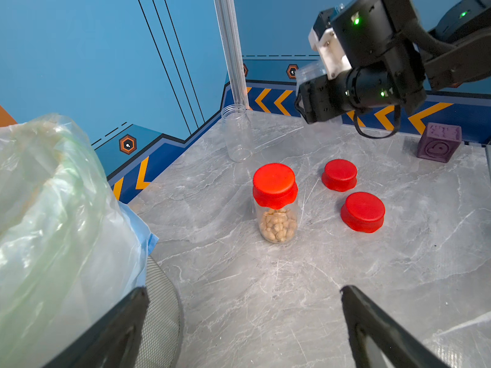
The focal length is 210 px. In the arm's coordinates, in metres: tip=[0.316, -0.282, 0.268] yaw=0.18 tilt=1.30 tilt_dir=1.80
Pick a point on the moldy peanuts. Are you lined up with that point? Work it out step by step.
Moldy peanuts: at (277, 226)
Going straight down, the gripper lands: below the image
Offset right in the image ≈ 0.021 m
Offset up in the image ≈ 0.173 m
Image right, in the arm's axes = (cos(yaw), sin(yaw)) = (cos(0.18), sin(0.18)) = (0.984, 0.179)
Image up, in the arm's axes = (-sin(yaw), cos(yaw)) = (-0.179, 0.984)
Move = offset right × image right + offset up × image up = 0.021 × (0.984, 0.179) + 0.173 × (-0.179, 0.984) = (-0.010, 0.174) m
Target = tip + move = (0.316, -0.282) + (-0.010, 0.174) = (0.306, -0.108) m
Length of the move = √((-0.010)² + 0.174²) = 0.174 m
Lined up (within 0.02 m)? 0.174 ≥ 0.02, so no
